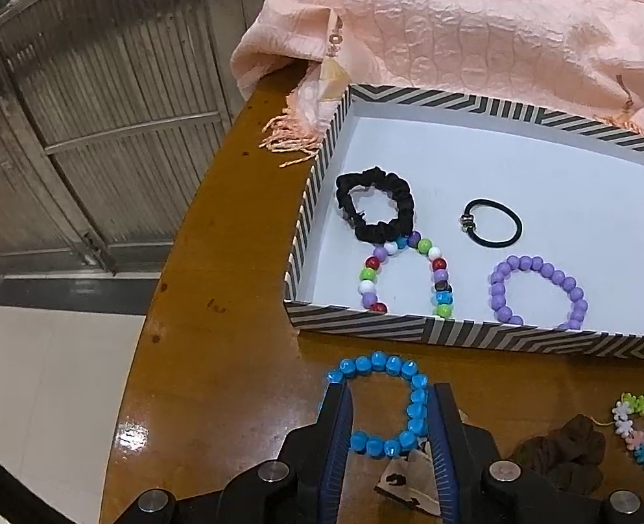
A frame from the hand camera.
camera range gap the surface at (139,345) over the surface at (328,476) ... 17.6 cm
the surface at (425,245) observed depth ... 25.9 cm
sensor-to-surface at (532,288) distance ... 23.9 cm
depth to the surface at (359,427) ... 20.5 cm
